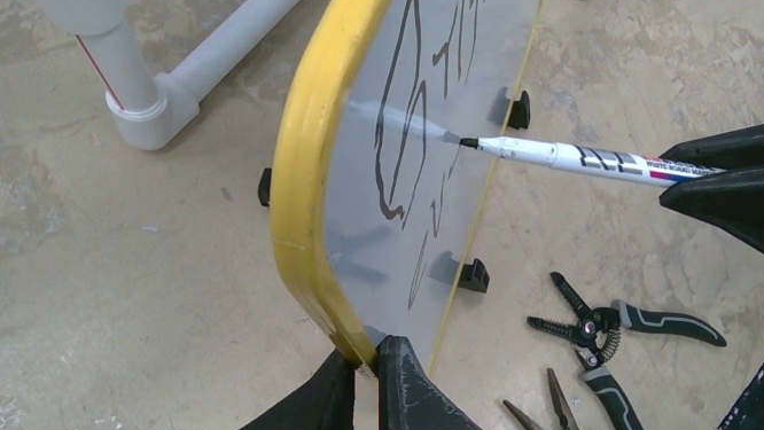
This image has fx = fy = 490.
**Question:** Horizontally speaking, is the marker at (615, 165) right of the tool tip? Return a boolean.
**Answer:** True

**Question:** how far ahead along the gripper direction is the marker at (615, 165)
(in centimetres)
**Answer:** About 6.5 centimetres along the axis.

